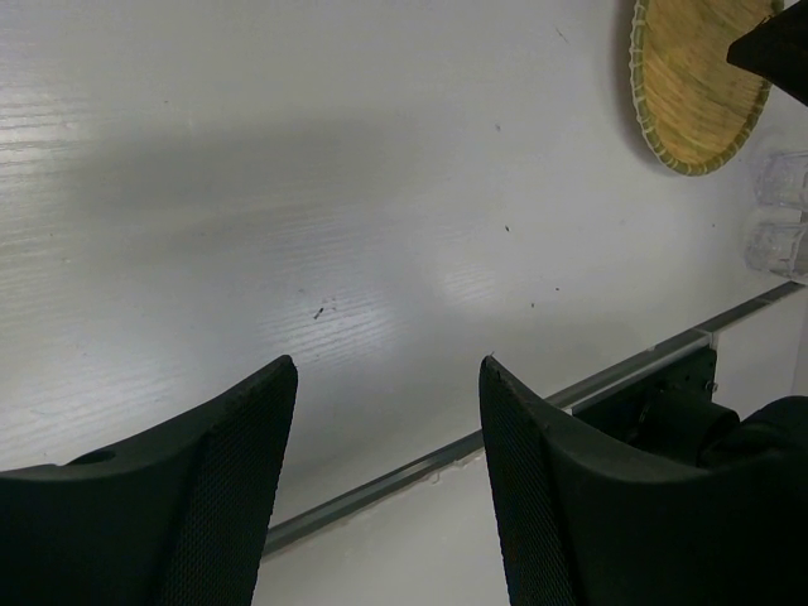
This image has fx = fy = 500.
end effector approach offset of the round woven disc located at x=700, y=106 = 266 mm
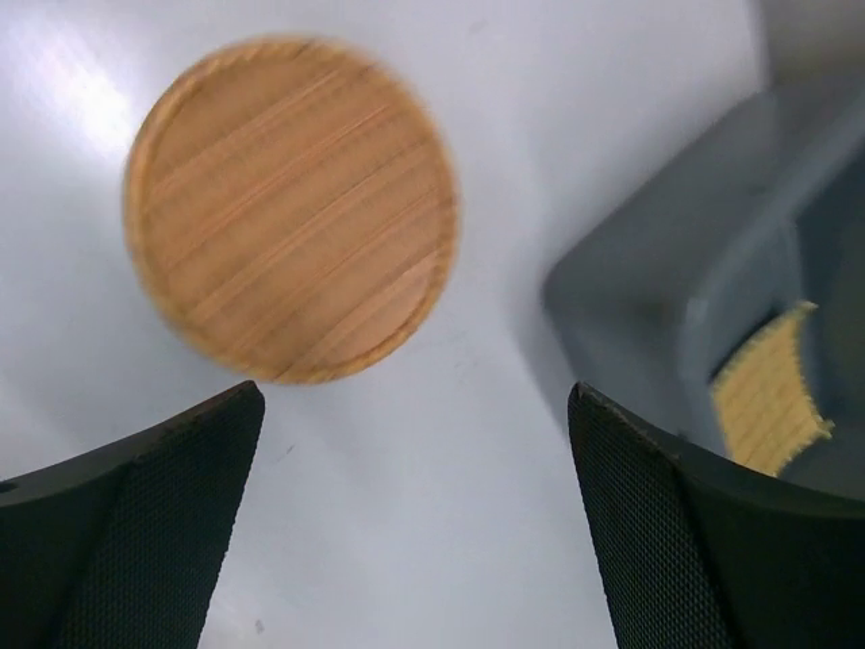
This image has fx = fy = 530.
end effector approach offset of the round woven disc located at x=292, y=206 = 155 mm
